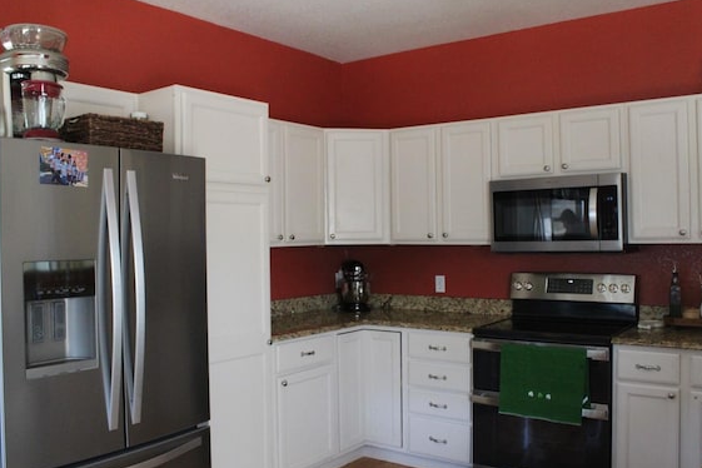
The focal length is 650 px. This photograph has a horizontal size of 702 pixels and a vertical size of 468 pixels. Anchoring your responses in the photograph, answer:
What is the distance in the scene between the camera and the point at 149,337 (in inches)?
102

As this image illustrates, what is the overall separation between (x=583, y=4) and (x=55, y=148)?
2.91 meters

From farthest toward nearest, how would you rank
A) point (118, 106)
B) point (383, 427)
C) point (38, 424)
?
point (383, 427) > point (118, 106) > point (38, 424)

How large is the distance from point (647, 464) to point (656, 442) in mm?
122

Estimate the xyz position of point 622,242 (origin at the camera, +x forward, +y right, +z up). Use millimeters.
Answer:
(3396, 1418, -42)

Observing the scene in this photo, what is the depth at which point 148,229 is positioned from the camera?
2.59m

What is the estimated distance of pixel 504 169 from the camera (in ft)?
12.6

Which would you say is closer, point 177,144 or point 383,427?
point 177,144

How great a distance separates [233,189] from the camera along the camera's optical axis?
3187 mm

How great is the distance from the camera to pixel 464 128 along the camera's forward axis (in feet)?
13.0

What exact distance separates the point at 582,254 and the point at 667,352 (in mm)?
917

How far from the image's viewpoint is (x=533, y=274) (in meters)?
4.01

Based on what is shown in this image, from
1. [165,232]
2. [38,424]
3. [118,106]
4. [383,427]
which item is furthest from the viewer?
[383,427]

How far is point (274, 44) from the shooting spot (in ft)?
14.2

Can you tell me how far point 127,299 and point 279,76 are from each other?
232cm

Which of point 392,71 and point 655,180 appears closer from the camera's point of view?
point 655,180

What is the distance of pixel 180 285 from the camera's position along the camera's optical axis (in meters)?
2.73

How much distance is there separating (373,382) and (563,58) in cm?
232

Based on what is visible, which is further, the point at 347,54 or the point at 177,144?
the point at 347,54

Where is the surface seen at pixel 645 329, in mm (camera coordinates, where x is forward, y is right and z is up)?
(3439, 1557, -507)

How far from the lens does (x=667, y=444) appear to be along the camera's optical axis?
10.1 ft

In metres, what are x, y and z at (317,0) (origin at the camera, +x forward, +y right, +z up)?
(3.52, -0.18, 1.26)

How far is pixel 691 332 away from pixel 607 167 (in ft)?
3.13
